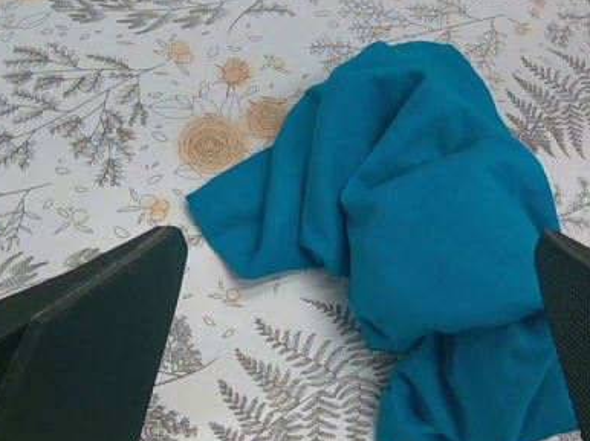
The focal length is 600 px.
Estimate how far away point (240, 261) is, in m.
0.335
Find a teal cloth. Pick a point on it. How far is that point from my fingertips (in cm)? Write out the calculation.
Where the fingertips would meet: at (355, 242), depth ≈ 14.9 cm
Teal cloth: at (395, 183), depth ≈ 32.5 cm
Ahead = object depth - fingertip depth = 32.5 - 14.9 = 17.6 cm
Right of the fingertips ≈ 2.0 cm
Down from the fingertips ≈ -1.1 cm
Straight-line distance = √(ahead² + right² + down²) = √(17.6² + 2.0² + (-1.1)²) = 17.7 cm
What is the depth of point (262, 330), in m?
0.331
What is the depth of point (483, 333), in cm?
29.6
